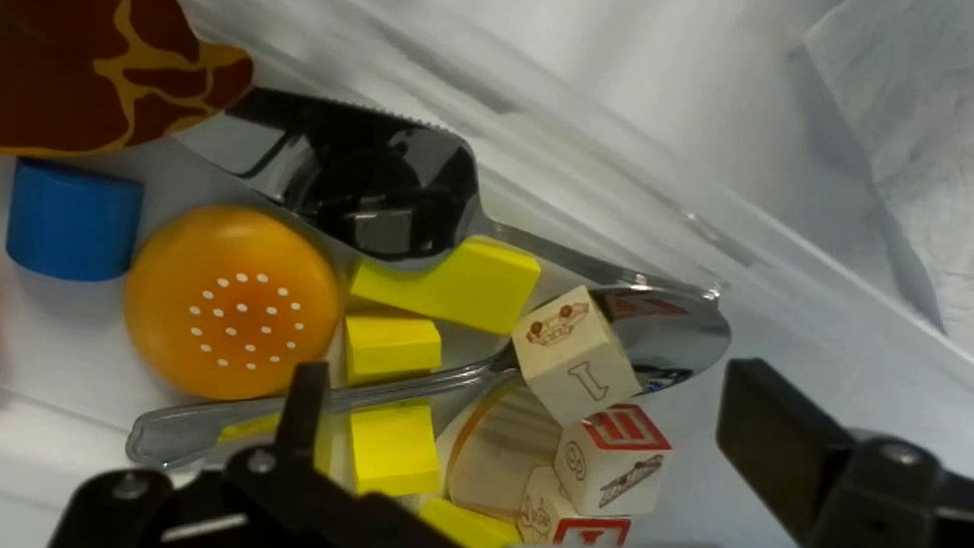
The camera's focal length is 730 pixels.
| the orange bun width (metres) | 0.070 |
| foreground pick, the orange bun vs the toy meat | toy meat |
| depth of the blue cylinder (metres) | 0.216 |
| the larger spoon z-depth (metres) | 0.227 |
